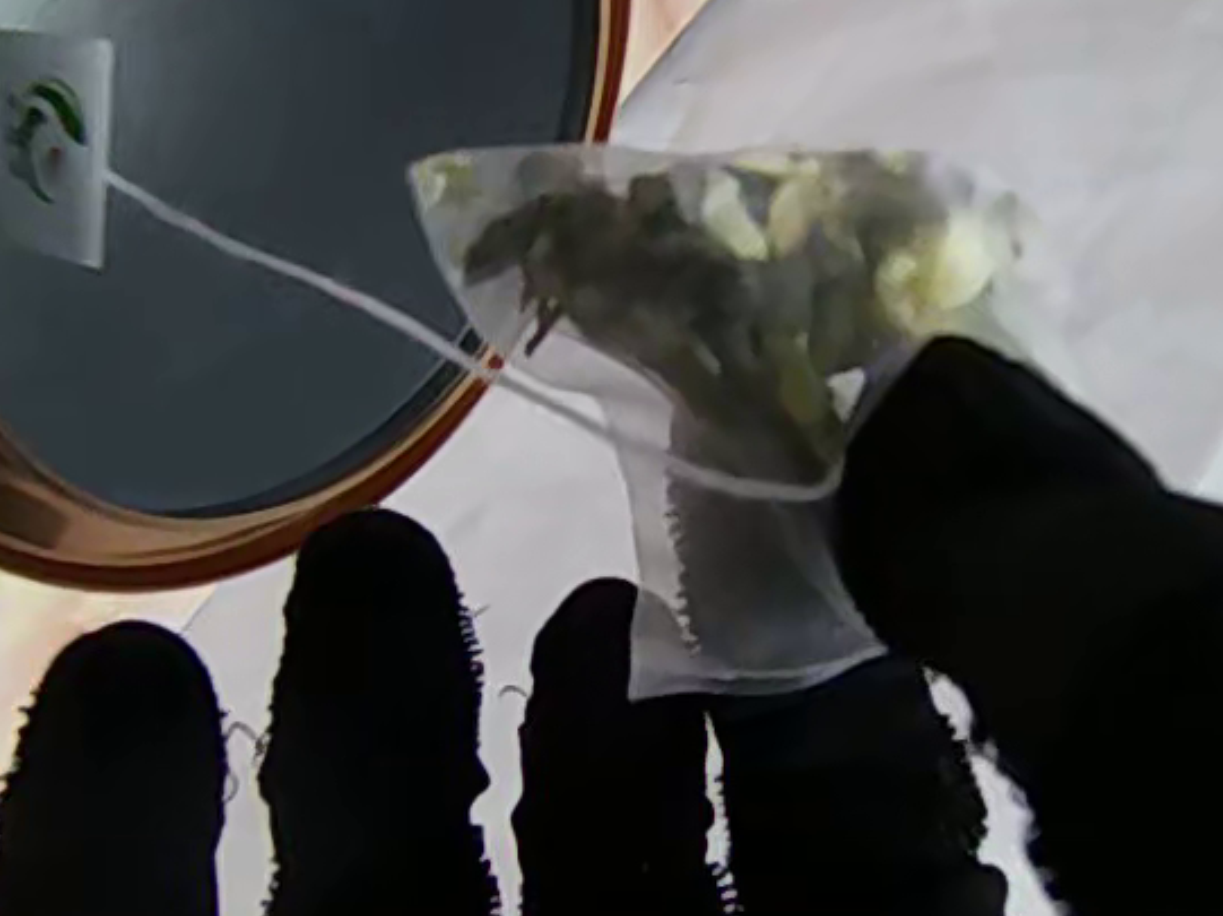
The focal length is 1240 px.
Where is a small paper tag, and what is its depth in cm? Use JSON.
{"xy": [53, 66], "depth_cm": 8.9}
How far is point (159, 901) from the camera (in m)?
0.108
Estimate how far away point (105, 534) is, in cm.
11.5
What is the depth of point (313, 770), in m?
0.117
